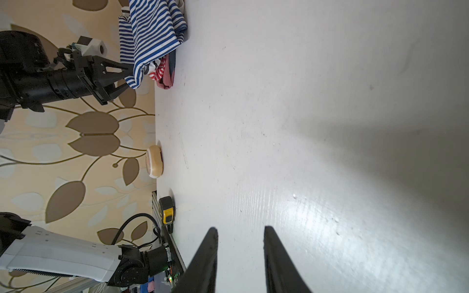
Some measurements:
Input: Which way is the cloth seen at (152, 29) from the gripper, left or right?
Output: left
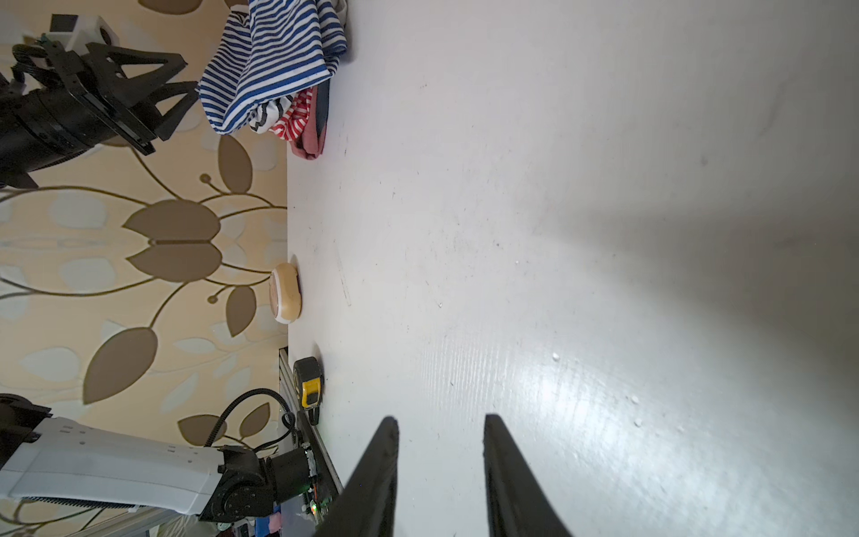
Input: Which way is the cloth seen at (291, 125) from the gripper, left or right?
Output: left
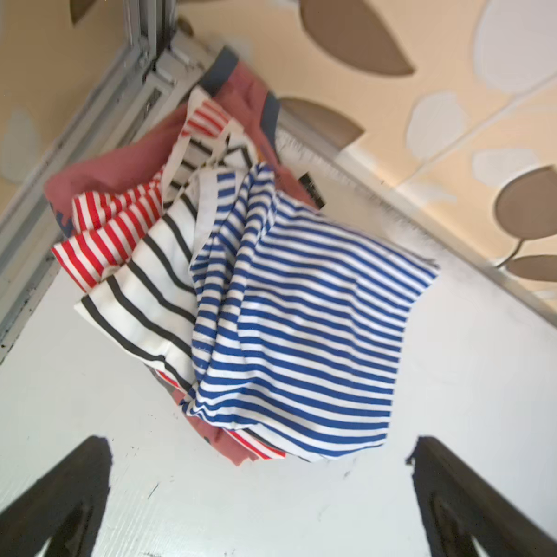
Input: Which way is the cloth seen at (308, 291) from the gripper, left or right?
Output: right
